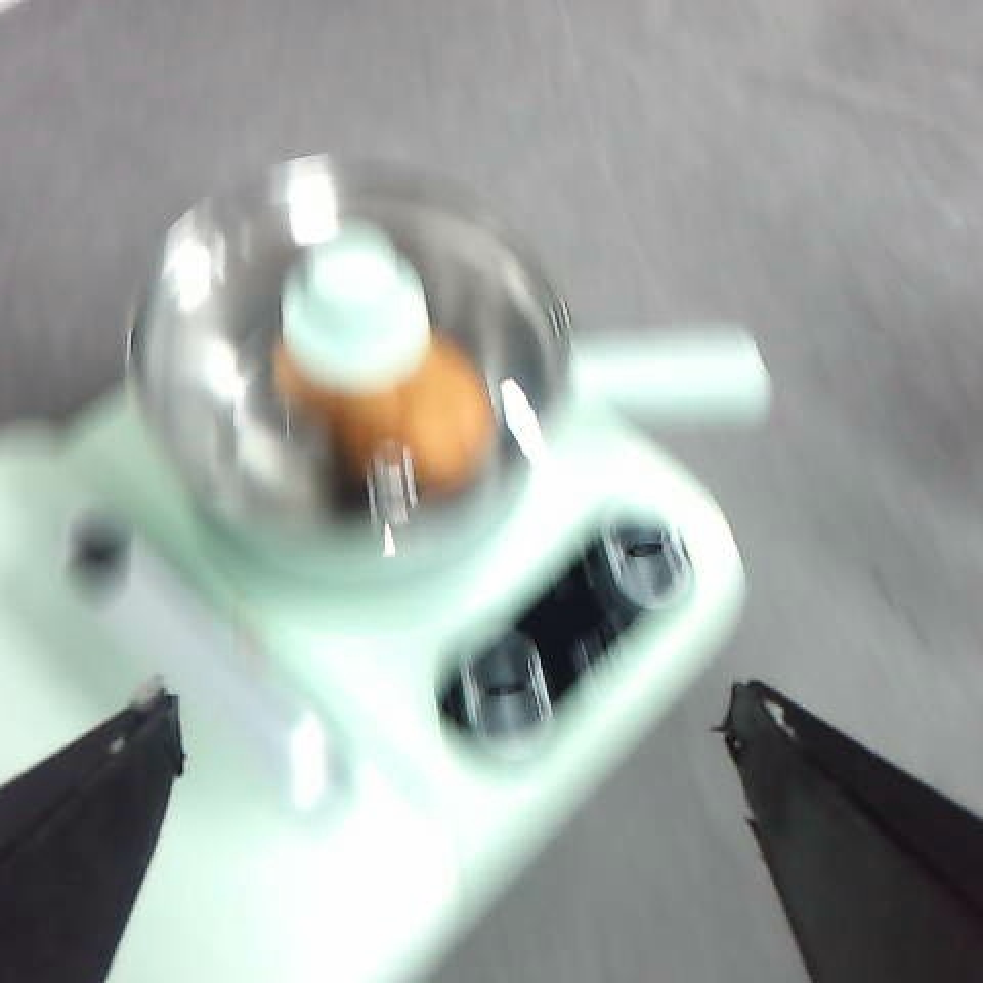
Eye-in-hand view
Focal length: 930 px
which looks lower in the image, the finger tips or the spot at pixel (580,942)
the spot at pixel (580,942)
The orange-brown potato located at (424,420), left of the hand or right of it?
left
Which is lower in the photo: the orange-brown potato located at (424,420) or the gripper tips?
the gripper tips
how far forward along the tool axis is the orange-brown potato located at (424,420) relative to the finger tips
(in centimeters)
20.5 cm
